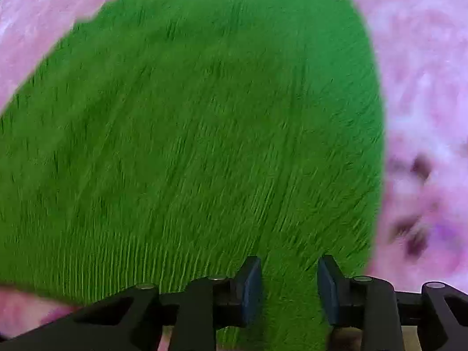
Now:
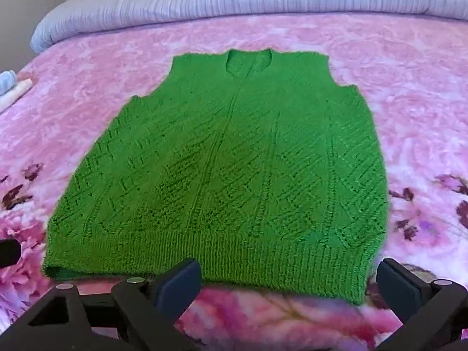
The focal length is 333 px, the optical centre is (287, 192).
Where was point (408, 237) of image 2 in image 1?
[414, 252]
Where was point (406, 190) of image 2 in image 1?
[418, 158]
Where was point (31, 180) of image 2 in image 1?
out of view
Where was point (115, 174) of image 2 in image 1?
[20, 135]
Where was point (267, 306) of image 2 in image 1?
hidden
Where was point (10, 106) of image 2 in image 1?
out of view
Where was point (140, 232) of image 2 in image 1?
[23, 225]
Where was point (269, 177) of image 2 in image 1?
[192, 134]
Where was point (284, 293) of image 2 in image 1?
hidden
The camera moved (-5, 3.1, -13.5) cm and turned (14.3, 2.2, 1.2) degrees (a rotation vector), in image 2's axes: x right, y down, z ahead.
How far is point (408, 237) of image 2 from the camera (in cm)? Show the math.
In image 1: (414, 252)
Lens distortion: too large to triangulate
Depth by eye ≈ 30.3 cm
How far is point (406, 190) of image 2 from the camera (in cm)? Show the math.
In image 1: (418, 158)
Lens distortion: too large to triangulate
Depth by eye ≈ 35.1 cm
